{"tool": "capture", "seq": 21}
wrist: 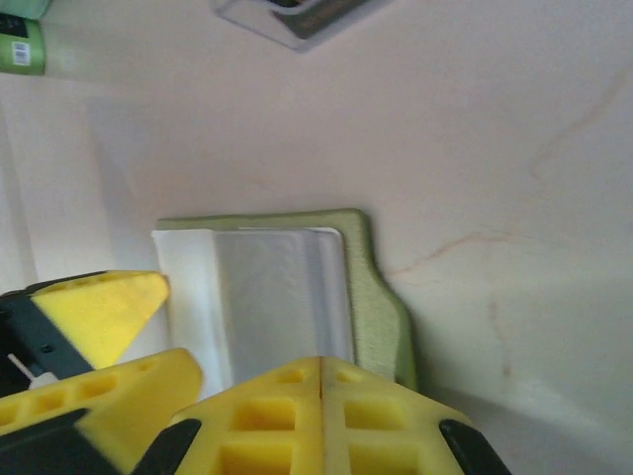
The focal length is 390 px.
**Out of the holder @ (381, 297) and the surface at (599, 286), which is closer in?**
The surface at (599, 286).

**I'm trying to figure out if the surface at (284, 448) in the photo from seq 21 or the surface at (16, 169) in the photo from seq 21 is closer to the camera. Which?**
The surface at (284, 448) in the photo from seq 21.

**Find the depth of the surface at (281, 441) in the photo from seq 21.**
5.9 cm.

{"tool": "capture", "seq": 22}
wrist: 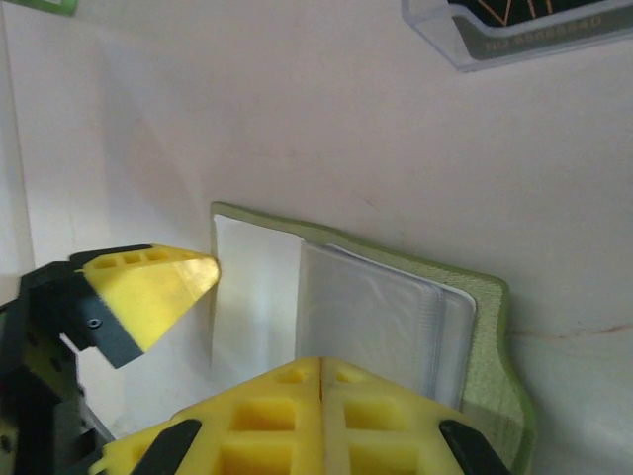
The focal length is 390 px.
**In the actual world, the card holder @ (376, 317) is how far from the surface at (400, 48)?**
9.4 cm.

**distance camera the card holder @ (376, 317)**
14.5 cm.

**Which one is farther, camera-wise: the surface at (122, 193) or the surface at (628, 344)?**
The surface at (122, 193).

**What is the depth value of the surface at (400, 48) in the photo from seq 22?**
12.7 cm.

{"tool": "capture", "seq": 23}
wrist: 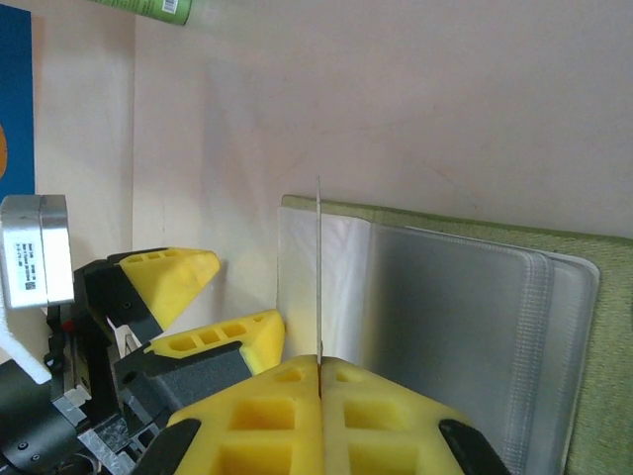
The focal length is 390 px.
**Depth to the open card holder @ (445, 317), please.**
12.5 cm.

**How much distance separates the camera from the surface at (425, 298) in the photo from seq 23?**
13.2 cm.

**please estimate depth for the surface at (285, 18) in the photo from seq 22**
16.0 cm.

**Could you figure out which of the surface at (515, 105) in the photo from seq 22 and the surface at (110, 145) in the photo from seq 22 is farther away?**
The surface at (110, 145) in the photo from seq 22.

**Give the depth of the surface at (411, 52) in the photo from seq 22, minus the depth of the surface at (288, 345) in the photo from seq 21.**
-2.8 cm.

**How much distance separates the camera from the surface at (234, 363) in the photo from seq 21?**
18.5 cm.

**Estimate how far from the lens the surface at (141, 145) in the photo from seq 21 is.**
23.3 cm.

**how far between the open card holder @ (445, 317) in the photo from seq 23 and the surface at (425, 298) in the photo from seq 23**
1.0 cm.

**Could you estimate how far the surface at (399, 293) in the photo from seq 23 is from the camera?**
14.2 cm.

